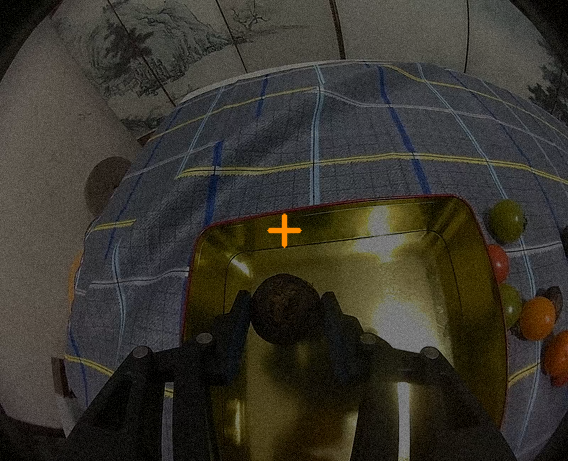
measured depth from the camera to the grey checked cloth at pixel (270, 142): 209 mm
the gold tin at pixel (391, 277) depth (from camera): 138 mm
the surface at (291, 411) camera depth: 112 mm
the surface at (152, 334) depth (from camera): 147 mm
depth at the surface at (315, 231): 144 mm
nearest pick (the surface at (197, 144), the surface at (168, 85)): the surface at (197, 144)
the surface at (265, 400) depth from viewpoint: 119 mm
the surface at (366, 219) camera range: 130 mm
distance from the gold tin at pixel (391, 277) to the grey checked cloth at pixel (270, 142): 170 mm
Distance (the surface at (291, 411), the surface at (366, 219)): 137 mm
